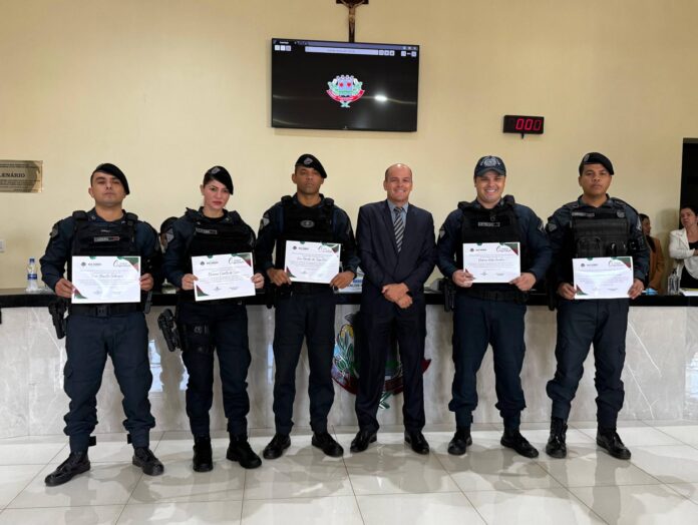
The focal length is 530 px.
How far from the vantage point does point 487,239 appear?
3.08 metres

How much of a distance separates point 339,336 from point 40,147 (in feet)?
10.1

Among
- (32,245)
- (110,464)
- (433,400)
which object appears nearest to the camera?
(110,464)

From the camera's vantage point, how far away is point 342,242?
3.18m

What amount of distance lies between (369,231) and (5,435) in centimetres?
257

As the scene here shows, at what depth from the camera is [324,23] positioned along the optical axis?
464 cm

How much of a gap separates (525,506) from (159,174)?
148 inches

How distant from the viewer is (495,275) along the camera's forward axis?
120 inches

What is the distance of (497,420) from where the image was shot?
3.67m

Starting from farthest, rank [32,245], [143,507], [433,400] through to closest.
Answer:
[32,245] → [433,400] → [143,507]

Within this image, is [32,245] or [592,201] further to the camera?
[32,245]

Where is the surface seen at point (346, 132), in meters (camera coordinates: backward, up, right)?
(-4.76, 1.16, -0.02)

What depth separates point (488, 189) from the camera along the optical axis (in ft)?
10.2

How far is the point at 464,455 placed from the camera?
309 cm

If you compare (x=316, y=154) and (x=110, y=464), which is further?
(x=316, y=154)

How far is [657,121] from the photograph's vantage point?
5.08 metres

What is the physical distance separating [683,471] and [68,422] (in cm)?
332

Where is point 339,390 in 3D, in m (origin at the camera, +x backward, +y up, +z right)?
(-3.55, -0.85, -0.06)

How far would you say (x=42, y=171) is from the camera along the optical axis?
4516 millimetres

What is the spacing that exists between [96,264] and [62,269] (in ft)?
0.84

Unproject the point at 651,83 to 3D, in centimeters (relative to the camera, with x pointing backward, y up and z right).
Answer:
(-504, 169, 285)

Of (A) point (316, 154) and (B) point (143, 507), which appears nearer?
(B) point (143, 507)

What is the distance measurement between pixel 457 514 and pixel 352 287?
5.44 feet
